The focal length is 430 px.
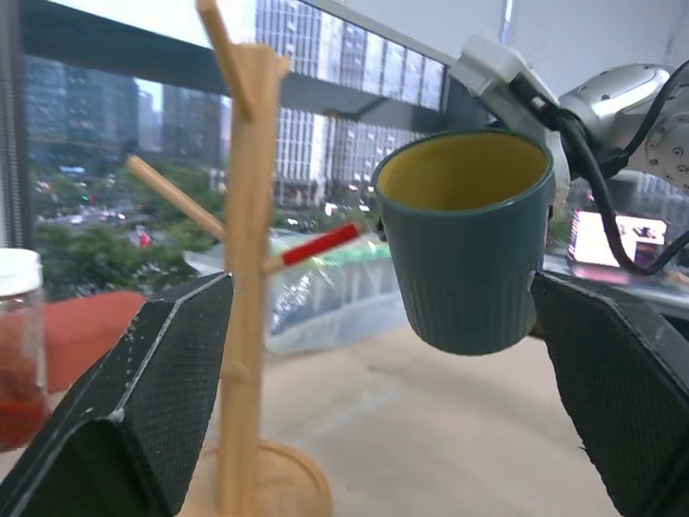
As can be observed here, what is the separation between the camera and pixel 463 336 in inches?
8.85

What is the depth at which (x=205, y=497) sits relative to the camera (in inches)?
10.21

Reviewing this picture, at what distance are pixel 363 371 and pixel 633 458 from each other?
0.44m

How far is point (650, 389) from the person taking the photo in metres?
0.06

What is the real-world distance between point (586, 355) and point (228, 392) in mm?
205

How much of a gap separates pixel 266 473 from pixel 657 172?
1.093 ft

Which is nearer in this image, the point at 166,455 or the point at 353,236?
the point at 166,455

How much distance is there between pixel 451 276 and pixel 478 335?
0.144 feet

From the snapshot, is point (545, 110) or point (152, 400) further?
point (545, 110)

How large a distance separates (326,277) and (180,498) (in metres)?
0.44

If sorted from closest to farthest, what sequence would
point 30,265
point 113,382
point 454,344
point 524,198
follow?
point 113,382 < point 524,198 < point 454,344 < point 30,265

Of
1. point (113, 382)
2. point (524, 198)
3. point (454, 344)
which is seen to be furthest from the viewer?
point (454, 344)

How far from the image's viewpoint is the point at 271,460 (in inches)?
12.52

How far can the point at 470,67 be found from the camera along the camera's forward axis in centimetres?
24.4

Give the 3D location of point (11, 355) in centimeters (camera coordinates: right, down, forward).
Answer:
(-23.0, 6.7, 28.9)

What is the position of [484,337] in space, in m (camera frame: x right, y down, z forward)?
(0.073, 0.041, 0.223)

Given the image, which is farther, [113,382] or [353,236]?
[353,236]

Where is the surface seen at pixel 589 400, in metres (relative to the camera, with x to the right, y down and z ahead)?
(0.043, 0.025, 0.074)

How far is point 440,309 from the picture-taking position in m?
0.22

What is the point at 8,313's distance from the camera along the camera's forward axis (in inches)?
11.22

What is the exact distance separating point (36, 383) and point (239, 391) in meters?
0.17

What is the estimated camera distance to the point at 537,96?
23.6 centimetres

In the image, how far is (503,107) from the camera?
0.24 metres
